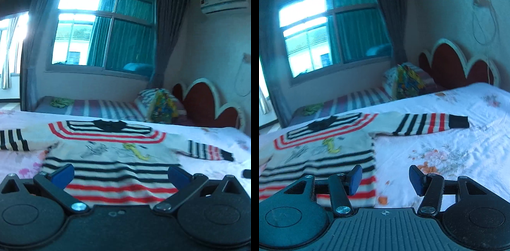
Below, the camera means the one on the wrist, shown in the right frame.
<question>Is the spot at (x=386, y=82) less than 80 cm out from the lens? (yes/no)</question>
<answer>no</answer>
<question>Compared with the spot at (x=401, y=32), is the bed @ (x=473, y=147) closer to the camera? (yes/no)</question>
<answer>yes</answer>
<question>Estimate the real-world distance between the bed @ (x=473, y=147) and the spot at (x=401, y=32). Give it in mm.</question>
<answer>1997 mm</answer>
